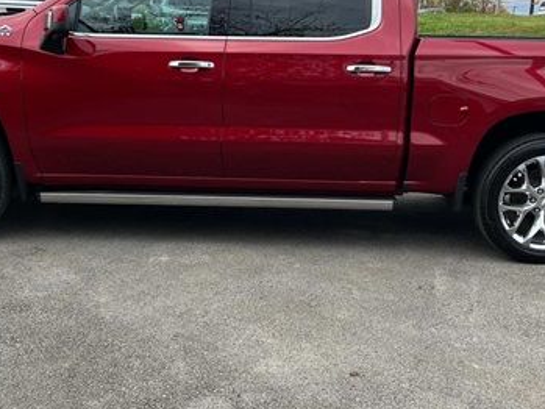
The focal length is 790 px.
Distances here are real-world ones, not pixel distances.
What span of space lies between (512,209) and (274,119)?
1637 mm

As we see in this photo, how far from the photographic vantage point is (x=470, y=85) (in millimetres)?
4849

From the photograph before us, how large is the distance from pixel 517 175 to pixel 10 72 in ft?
10.7

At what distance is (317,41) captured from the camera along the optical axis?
4833mm

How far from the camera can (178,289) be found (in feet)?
14.5

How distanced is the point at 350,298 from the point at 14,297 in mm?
1815

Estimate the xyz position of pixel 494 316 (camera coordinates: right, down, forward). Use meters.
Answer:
(1.19, 0.60, 4.23)

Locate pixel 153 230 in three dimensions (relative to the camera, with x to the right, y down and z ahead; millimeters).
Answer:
(-829, 178, 5522)

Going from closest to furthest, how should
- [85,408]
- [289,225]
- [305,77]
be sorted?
[85,408]
[305,77]
[289,225]

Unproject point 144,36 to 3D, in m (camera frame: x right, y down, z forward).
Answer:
(-0.80, -1.05, 4.88)

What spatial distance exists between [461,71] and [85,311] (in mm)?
2652

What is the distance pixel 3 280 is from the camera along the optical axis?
4.49 meters

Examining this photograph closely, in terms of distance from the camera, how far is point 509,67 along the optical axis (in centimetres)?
483

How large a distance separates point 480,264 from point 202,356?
7.25ft

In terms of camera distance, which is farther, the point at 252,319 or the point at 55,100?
the point at 55,100

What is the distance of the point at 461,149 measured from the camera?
4.96 meters

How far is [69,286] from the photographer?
4440 mm

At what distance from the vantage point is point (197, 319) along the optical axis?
4.04m

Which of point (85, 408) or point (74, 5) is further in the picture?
point (74, 5)

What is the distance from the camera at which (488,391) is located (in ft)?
11.2

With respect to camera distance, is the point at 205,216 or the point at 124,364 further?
the point at 205,216

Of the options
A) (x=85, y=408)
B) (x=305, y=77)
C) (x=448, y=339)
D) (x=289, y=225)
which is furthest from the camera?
(x=289, y=225)

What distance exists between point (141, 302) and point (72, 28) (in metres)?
1.82
